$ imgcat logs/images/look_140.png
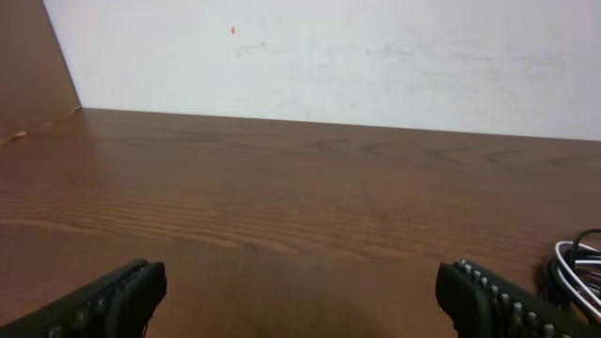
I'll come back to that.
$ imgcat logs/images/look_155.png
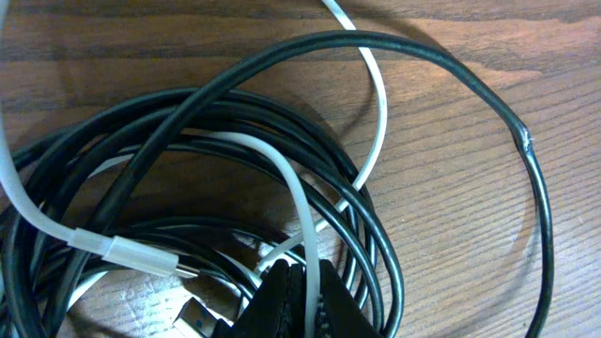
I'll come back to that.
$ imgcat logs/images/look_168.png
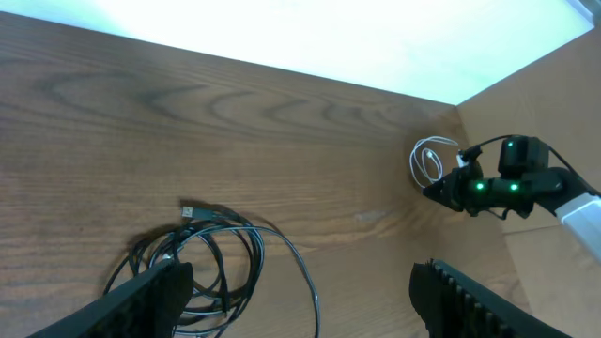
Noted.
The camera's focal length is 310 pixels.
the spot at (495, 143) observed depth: 87 cm.
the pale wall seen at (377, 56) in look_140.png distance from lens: 54 cm.
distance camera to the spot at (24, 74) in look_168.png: 37 cm.
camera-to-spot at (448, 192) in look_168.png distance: 59 cm.
